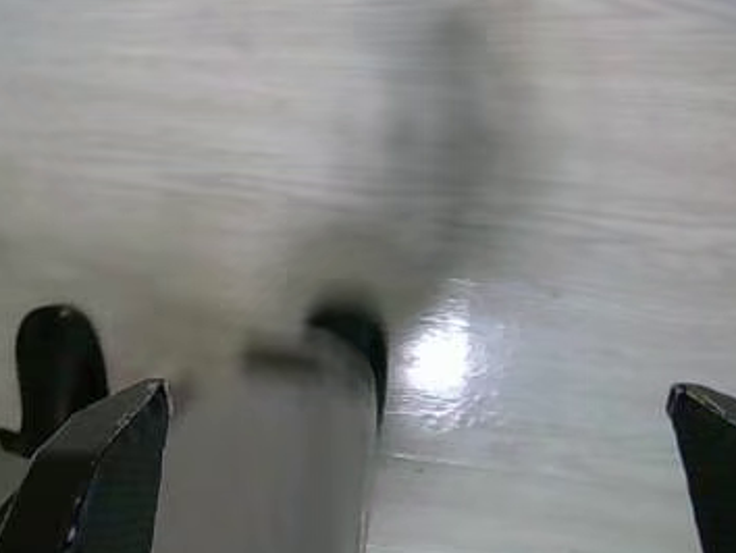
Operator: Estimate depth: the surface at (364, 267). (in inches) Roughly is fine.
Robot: The surface at (364, 267) sits about 26 inches away.
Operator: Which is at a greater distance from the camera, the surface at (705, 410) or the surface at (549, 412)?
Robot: The surface at (549, 412) sits farther back.
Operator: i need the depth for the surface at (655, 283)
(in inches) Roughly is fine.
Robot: The camera is 25 inches from the surface at (655, 283).
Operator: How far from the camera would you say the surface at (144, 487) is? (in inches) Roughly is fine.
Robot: 4 inches from the camera.
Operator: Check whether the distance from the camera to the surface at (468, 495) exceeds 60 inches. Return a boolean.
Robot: False
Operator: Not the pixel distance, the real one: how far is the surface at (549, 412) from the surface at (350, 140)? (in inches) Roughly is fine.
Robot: Around 10 inches, point to point.
